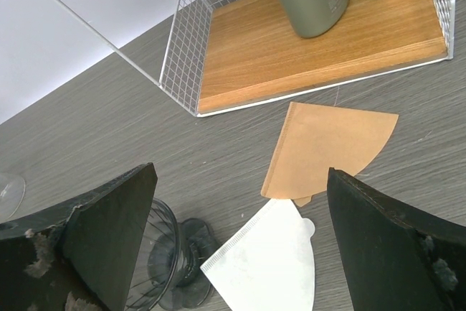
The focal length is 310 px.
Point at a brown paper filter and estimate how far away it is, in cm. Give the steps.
Position in the image: (335, 138)
Opposite edges: (279, 138), (365, 166)
Span in pixels = √((365 − 279)² + (166 − 138)²) = 90 px
Actual span ≈ 9.7 cm
Depth = focal length × actual span / span in pixels = 310 × 9.7 / 90 = 33.4 cm
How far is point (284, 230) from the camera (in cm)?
30.5
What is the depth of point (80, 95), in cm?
62.1
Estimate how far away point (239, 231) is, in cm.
32.5
